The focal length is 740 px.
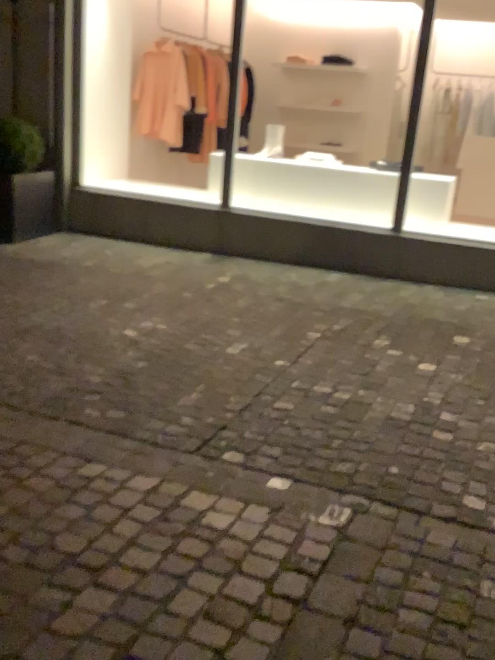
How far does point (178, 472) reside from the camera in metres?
2.85

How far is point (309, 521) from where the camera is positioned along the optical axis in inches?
101

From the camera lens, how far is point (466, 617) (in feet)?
6.89

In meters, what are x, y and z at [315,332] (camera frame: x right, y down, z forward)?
(0.42, 0.01, 4.55)

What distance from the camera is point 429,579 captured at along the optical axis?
2.27 metres

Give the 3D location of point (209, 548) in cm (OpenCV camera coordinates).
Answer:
(-12, 69, 236)

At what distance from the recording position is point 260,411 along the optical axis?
11.3 ft

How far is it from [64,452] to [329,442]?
1.10 m

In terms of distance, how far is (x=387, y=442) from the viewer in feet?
10.5

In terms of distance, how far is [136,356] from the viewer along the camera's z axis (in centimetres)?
402

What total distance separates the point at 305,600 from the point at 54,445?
1.31m

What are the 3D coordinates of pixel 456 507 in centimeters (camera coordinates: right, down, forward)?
(77, 65, 271)

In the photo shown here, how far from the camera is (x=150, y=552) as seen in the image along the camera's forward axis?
91.2 inches

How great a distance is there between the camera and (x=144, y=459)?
2.94 metres
